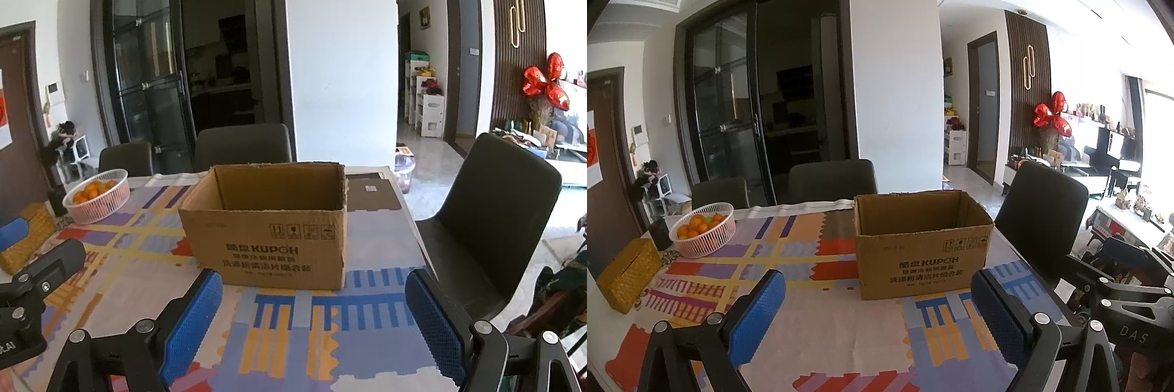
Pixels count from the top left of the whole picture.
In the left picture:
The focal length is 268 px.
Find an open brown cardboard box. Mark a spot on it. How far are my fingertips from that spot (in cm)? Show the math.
Where the fingertips would meet: pixel (315, 269), depth ≈ 12.9 cm
Open brown cardboard box: pixel (266, 226), depth ≈ 33.3 cm
Ahead = object depth − fingertip depth = 33.3 − 12.9 = 20.4 cm
Right of the fingertips ≈ -6.1 cm
Down from the fingertips ≈ 0.2 cm
Distance = √(ahead² + right² + down²) = √(20.4² + (-6.1)² + 0.2²) = 21.3 cm
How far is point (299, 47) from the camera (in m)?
1.282
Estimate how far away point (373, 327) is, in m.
0.329
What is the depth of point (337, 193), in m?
0.463
